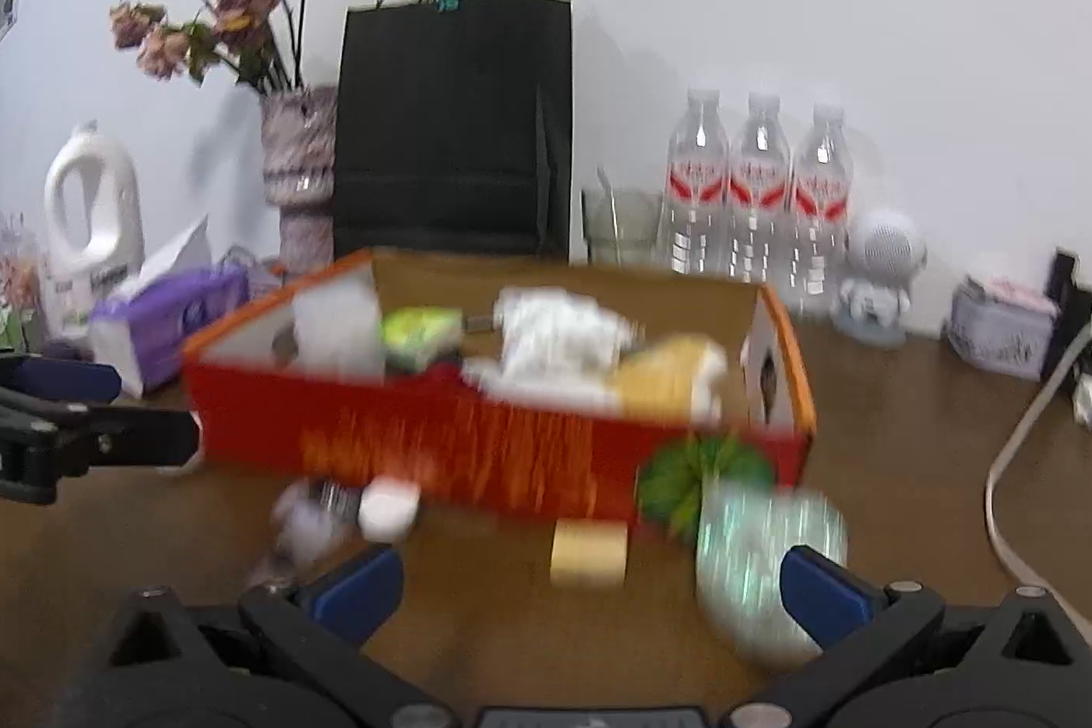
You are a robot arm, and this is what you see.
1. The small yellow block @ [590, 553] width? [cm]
~3.2 cm
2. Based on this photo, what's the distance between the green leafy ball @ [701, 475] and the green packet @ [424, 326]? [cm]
~23.5 cm
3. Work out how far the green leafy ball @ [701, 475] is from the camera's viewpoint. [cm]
~23.5 cm
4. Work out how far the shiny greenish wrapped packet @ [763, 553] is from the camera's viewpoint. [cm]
~19.7 cm
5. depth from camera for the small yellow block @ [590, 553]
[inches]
~9.5 in
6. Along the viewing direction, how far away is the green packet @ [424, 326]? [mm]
~385 mm
